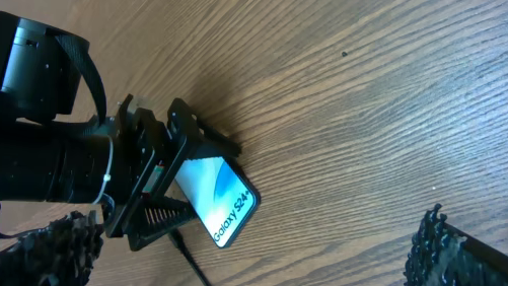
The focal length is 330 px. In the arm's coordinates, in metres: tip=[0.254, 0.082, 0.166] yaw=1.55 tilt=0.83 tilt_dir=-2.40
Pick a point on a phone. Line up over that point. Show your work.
Phone: at (222, 198)
Spot straight below the gripper: (411, 188)
Gap right in the image ≈ -0.180 m
Gap up in the image ≈ -0.020 m
Image right, in the arm's axes = (cos(yaw), sin(yaw)) = (cos(1.55), sin(1.55)) = (0.021, 1.000)
Image up, in the arm's axes = (-sin(yaw), cos(yaw)) = (-1.000, 0.021)
Move = gap right × image right + gap up × image up = -0.180 × (0.021, 1.000) + (-0.020) × (-1.000, 0.021) = (0.016, -0.180) m
New position = tip + move = (0.254, 0.082) + (0.016, -0.180) = (0.270, -0.098) m
Length of the move = √(0.016² + (-0.180)²) = 0.181 m
Lined up before the move (within 0.02 m)? 0.181 ≥ 0.02, so no
